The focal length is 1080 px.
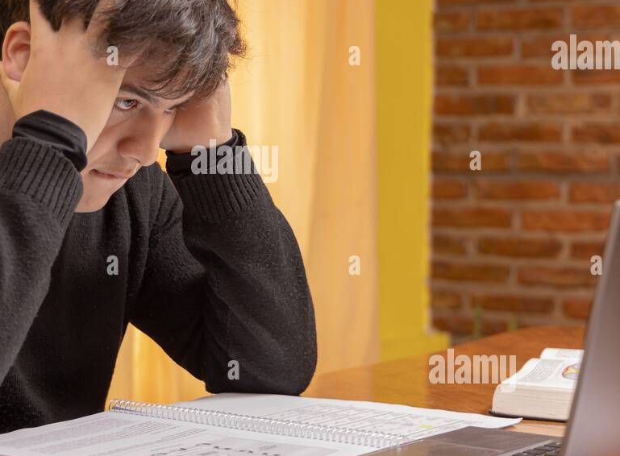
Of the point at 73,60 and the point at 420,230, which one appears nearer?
the point at 73,60

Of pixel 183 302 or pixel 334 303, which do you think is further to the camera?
pixel 334 303

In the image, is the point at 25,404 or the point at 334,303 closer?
the point at 25,404

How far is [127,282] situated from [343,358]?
1.44m

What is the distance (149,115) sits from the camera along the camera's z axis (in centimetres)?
107

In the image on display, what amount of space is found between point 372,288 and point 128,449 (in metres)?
1.94

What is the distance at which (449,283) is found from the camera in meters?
3.01

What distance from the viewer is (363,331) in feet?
9.01

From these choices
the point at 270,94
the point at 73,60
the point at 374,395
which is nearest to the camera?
the point at 73,60

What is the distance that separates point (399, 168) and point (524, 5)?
0.55 m

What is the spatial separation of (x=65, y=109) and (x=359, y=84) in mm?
1804

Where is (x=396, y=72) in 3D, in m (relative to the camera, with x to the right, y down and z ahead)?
(0.24, -0.43, 3.00)

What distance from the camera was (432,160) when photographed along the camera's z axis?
9.91 feet

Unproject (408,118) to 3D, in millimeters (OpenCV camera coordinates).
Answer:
(272, -306, 3013)

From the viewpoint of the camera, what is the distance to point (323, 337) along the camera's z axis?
8.65 ft

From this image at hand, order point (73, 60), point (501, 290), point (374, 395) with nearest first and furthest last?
point (73, 60) < point (374, 395) < point (501, 290)

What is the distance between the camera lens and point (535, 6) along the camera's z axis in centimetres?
284

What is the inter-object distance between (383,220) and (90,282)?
1857 millimetres

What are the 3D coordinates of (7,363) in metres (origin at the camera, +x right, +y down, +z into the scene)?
(-0.25, 0.11, 0.87)

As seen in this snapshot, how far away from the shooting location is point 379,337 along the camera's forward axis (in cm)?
290

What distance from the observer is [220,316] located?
127 cm

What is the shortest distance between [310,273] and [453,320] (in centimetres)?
58

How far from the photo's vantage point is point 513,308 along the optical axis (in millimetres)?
2917
